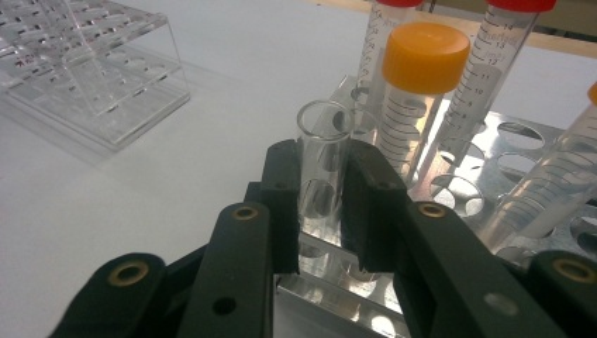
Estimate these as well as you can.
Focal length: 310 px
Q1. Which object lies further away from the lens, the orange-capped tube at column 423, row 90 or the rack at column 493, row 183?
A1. Farther: the rack

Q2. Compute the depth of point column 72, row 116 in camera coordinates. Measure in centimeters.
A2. It's about 24 cm away.

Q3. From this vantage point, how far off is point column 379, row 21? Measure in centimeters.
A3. Its depth is about 12 cm.

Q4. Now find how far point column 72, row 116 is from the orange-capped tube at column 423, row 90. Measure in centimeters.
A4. About 27 cm apart.

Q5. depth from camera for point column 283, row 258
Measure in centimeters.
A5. Roughly 8 cm.

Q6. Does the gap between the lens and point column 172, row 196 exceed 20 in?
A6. no

